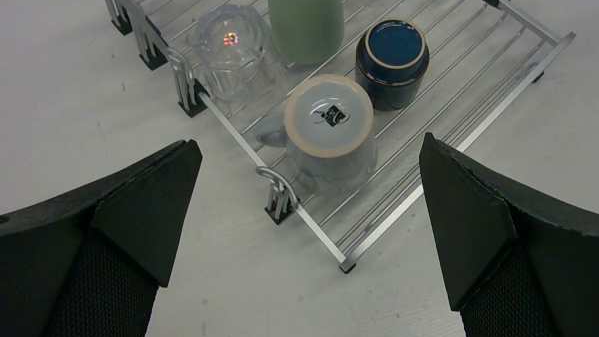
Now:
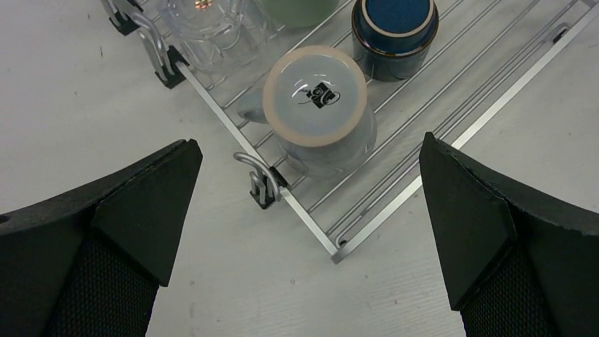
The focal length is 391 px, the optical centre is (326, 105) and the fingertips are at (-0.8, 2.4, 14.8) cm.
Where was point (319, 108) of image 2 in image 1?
[332, 127]
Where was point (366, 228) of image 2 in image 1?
[369, 237]
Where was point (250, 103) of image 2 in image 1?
[268, 126]
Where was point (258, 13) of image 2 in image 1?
[275, 50]
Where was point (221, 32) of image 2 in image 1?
[246, 64]
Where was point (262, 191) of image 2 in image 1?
[279, 202]
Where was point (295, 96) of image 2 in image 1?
[312, 115]
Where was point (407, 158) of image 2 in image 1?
[402, 180]
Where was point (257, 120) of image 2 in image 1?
[272, 144]
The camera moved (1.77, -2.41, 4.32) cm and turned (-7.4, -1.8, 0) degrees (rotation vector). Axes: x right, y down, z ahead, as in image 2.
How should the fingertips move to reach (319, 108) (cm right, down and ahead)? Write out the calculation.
Match in image 1: (332, 127)
Lens distortion: small
With the camera's turn undone = (332, 127) rotated by (7.4, 1.8, 0) degrees = (344, 76)
Parallax in y = 76 - 108 = -32 px
Pixels from centre = 76 - 105 = -29 px
Depth = (focal length * move down - pixels from centre * move ahead) / parallax = (391 * (-2.41) - (-29) * 4.32) / (-32) = (-942.31 - (-125.28)) / (-32) = -817.03 / (-32) = 25.5 cm
Right of the camera = (x - centre x) * depth / focal length = (319 - 326) * 25.5 / 391 = -0.5 cm
Down from the camera = (y - centre y) * depth / focal length = (108 - 105) * 25.5 / 391 = 0.2 cm
From the fingertips = (right, down, depth) - fingertips = (-0.5, 0.2, 25.5) - (-0.8, 2.4, 14.8) = (0.3, -2.2, 10.7) cm
Between the fingers? no
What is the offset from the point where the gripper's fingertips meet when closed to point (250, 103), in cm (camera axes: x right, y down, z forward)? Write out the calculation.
Match in image 1: (268, 126)
Lens distortion: small
With the camera's turn undone = (268, 126) rotated by (7.4, 1.8, 0) degrees = (280, 75)
Parallax in x = 280 - 250 = 30 px
Pixels from centre = 280 - 326 = -46 px
Depth = (focal length * move right - pixels from centre * move ahead) / parallax = (391 * 1.77 - (-46) * 4.32) / 30 = (692.07 - (-198.72)) / 30 = 890.79 / 30 = 29.7 cm
Right of the camera = (x - centre x) * depth / focal length = (250 - 326) * 29.7 / 391 = -5.8 cm
Down from the camera = (y - centre y) * depth / focal length = (103 - 105) * 29.7 / 391 = -0.2 cm
From the fingertips = (right, down, depth) - fingertips = (-5.8, -0.2, 29.7) - (-0.8, 2.4, 14.8) = (-5.0, -2.6, 14.9) cm
Between the fingers? no
